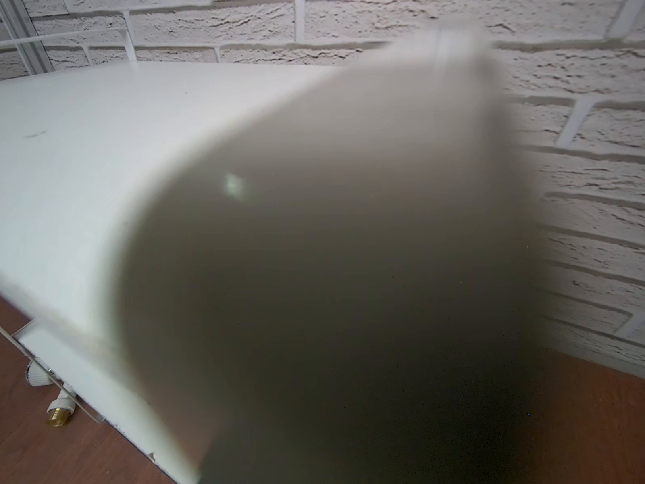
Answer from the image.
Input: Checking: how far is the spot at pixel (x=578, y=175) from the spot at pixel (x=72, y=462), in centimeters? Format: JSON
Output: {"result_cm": 67.3}
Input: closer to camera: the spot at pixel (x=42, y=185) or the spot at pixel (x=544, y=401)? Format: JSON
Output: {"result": "spot at pixel (x=42, y=185)"}
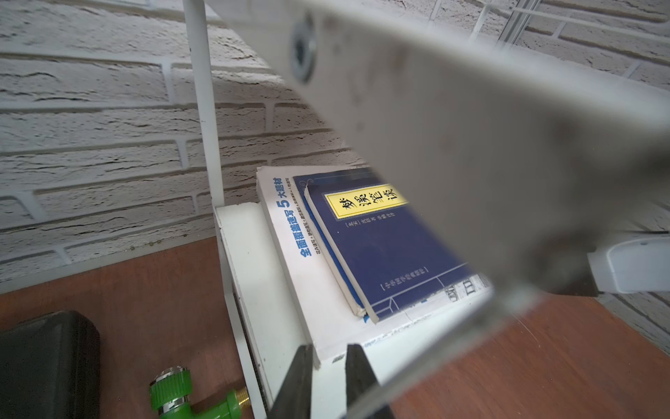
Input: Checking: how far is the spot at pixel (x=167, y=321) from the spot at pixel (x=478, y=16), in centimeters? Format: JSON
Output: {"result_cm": 77.2}
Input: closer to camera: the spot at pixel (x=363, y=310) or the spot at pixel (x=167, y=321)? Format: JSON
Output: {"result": "spot at pixel (x=363, y=310)"}
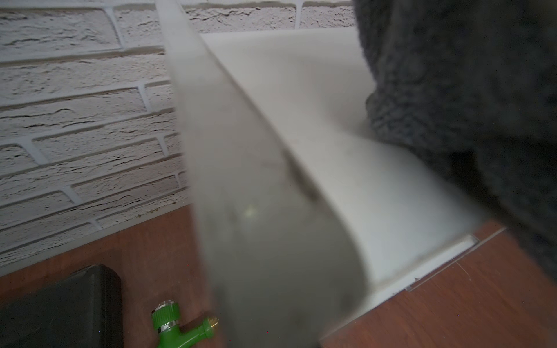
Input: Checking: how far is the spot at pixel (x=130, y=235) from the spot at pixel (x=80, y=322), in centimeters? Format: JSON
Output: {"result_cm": 17.5}
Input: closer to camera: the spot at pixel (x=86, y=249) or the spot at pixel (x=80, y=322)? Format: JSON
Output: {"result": "spot at pixel (x=80, y=322)"}
